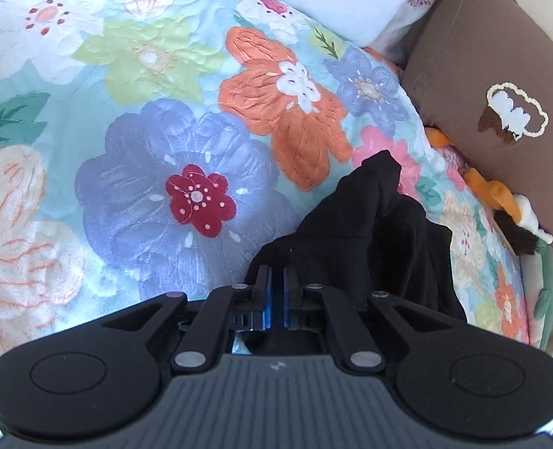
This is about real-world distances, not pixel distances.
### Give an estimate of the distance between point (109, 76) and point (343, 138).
22.4 cm.

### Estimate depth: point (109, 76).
17.3 cm.

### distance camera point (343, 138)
28.8 cm.

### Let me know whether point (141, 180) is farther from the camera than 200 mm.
No.

